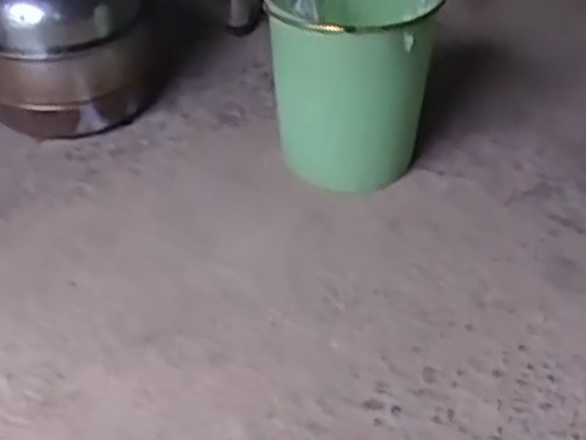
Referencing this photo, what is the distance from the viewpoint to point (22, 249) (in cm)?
113.0

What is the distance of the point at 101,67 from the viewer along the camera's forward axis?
1.273 meters

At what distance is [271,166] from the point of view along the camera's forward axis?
4.244 ft

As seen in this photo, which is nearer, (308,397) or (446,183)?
(308,397)

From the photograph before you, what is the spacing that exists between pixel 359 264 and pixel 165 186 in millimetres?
330

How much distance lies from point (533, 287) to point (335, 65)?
374mm

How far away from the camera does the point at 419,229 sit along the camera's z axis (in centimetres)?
116.0

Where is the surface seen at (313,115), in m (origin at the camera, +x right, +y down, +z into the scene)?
(0.028, -0.140, 1.125)

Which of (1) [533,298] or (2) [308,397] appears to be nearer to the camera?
(2) [308,397]

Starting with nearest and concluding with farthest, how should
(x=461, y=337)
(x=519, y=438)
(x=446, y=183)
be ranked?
1. (x=519, y=438)
2. (x=461, y=337)
3. (x=446, y=183)

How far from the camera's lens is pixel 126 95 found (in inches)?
52.63

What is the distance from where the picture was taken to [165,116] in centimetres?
137.5

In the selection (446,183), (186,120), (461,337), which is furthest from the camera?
(186,120)

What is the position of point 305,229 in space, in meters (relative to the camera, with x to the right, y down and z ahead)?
(0.018, 0.012, 1.155)

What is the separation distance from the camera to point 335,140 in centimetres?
114.6

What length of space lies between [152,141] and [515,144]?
1.855ft

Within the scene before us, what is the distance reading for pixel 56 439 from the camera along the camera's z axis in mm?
875

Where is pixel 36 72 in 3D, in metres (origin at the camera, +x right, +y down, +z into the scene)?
(-0.379, -0.218, 1.246)

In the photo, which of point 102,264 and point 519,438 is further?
point 102,264

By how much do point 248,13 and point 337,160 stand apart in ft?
1.820

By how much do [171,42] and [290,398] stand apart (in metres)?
0.714

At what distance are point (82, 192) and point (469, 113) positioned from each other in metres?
0.775

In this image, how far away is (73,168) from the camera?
4.152 feet
